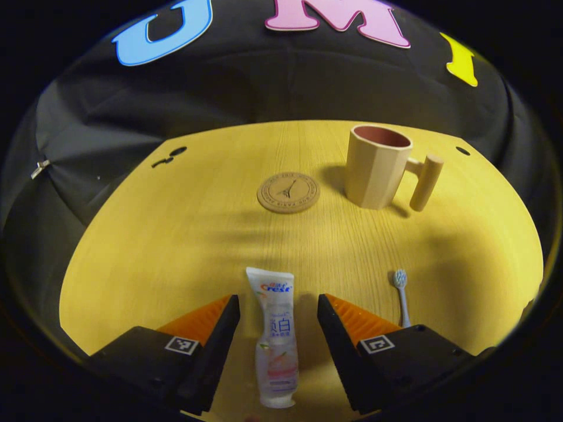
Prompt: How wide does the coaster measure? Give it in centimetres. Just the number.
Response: 8.9

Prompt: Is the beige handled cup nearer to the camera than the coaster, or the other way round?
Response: beige handled cup

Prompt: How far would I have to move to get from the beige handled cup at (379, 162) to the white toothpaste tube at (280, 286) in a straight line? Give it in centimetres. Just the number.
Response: 18.0

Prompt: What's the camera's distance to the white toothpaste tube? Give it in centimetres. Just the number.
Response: 16.6

